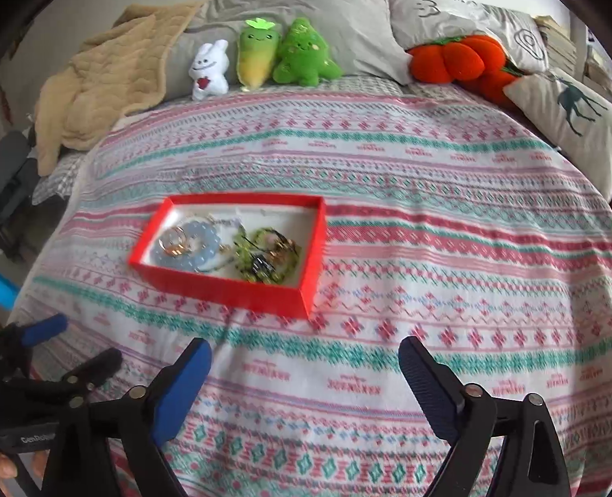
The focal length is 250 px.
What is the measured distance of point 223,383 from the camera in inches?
6.91

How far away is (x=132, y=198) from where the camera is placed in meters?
0.329

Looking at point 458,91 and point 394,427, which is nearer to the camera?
point 394,427

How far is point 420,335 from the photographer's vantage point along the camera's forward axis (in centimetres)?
18.1

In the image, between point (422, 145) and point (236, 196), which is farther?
point (422, 145)

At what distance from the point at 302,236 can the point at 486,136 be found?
0.344 metres

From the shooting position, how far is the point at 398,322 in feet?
0.617

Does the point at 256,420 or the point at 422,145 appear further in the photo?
the point at 422,145

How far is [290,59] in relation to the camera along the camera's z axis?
1.569 ft

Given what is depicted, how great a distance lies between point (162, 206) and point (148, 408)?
0.777 ft

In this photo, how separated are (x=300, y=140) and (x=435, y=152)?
0.202m

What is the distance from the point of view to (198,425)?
151 millimetres

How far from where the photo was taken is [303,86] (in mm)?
523

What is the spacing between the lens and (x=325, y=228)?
22.9cm

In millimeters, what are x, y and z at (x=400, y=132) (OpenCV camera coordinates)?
(144, -181, 334)

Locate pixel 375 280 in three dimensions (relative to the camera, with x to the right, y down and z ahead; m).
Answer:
(0.063, 0.028, 0.216)

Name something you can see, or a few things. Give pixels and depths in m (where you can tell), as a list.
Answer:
- green plush (305, 55)
- orange pumpkin cushion (453, 60)
- deer pillow (579, 109)
- box (231, 290): 0.187 m
- white plush (210, 70): 0.505 m
- yellow-green plush (258, 51)

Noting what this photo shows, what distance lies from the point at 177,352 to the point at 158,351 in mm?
24
